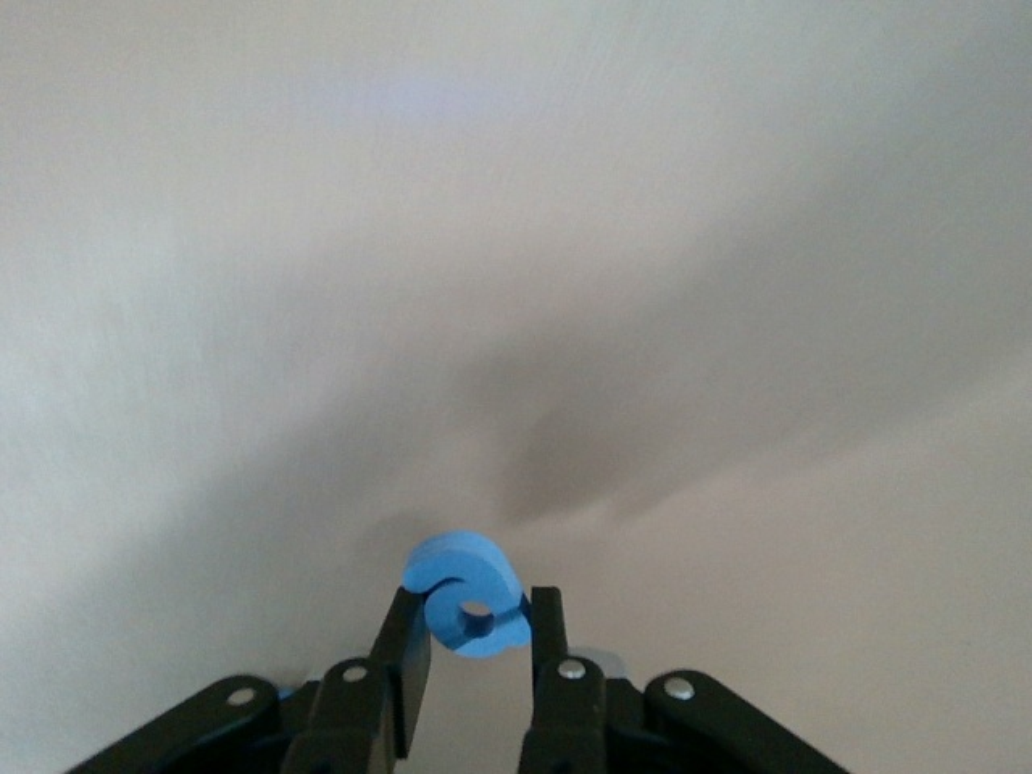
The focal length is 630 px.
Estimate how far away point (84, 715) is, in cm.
22.4
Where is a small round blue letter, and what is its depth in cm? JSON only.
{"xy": [463, 595], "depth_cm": 14.8}
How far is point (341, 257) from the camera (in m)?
0.169
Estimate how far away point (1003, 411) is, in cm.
18.9
